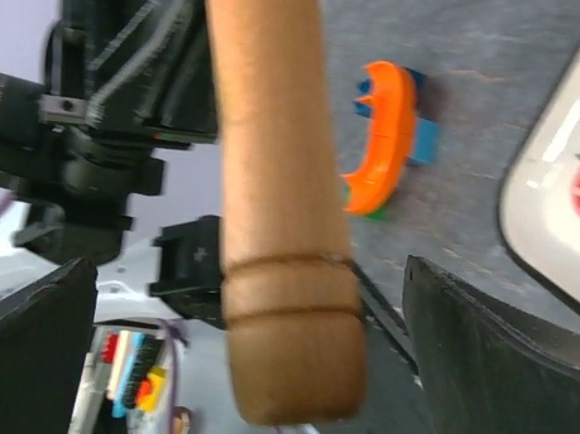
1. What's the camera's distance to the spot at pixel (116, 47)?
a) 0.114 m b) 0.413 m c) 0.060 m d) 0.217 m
d) 0.217 m
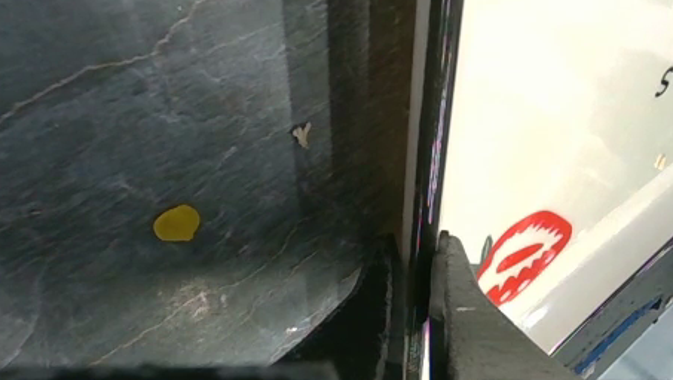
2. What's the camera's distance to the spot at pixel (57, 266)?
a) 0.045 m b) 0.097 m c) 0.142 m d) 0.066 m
b) 0.097 m
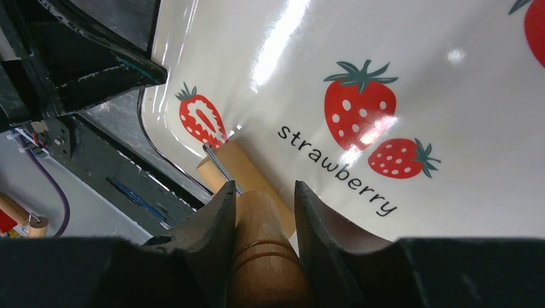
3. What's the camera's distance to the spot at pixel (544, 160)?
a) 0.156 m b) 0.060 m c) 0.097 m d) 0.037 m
a) 0.156 m
